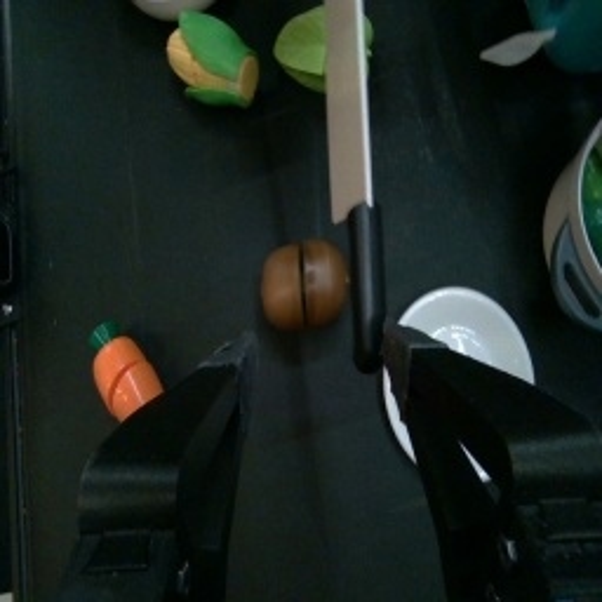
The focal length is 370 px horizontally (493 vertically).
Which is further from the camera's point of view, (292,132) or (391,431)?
(292,132)

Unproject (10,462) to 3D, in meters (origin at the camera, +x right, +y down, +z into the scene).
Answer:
(-0.230, 0.096, 0.287)

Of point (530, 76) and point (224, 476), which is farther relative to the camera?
point (530, 76)

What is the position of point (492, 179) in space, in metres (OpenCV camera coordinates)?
(0.148, -0.070, 0.286)

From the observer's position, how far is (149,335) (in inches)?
11.57

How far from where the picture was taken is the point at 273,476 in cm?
26.6

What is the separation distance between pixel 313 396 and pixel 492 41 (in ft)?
0.877

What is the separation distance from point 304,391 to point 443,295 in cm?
11.2

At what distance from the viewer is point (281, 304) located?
0.248 metres

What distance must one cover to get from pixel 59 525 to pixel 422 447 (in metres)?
0.287

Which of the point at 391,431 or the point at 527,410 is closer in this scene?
the point at 527,410

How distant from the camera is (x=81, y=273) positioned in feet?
1.016

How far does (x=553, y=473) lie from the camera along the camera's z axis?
7.1cm

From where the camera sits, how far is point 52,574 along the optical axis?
0.269 meters

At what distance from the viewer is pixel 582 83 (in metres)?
0.295

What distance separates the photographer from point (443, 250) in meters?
0.279

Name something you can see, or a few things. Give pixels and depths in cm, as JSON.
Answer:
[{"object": "brown kiwi", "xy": [304, 285], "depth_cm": 24.5}]

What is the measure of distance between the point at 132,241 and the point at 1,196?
131 millimetres
